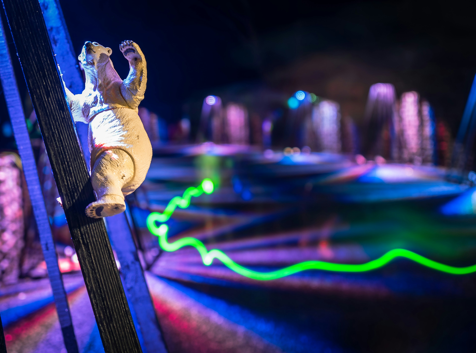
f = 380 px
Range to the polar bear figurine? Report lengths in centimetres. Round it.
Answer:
21
